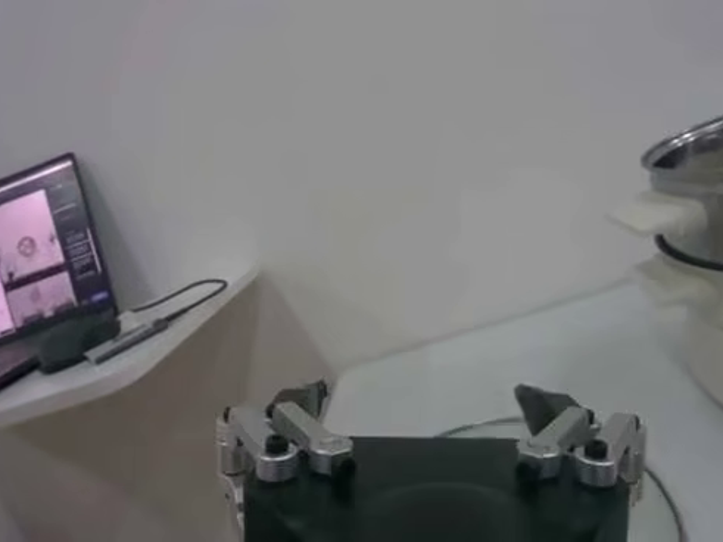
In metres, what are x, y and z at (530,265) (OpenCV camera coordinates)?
(0.250, -0.007, 0.695)

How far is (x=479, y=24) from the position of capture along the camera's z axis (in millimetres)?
623

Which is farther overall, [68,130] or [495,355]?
[68,130]

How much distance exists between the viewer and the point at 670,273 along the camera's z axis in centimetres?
37.4

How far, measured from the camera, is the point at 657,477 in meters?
0.359

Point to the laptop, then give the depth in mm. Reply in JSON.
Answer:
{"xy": [6, 258], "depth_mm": 775}

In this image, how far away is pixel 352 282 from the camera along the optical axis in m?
0.745

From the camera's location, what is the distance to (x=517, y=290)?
0.708 metres

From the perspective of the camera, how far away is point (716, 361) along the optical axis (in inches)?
14.68

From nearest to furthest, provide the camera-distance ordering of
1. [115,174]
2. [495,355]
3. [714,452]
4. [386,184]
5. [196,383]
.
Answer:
[714,452]
[495,355]
[386,184]
[115,174]
[196,383]

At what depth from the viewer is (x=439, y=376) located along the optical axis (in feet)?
2.102

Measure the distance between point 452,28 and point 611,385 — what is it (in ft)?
1.587

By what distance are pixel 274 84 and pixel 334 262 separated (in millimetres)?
265

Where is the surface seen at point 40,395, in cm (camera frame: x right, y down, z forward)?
(-28.7, 11.2, 45.7)

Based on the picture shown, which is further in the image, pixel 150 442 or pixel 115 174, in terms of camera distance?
pixel 150 442

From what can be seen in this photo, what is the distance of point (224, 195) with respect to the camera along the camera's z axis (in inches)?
29.17

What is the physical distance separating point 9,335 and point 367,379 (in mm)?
547

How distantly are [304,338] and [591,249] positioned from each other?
0.457 meters
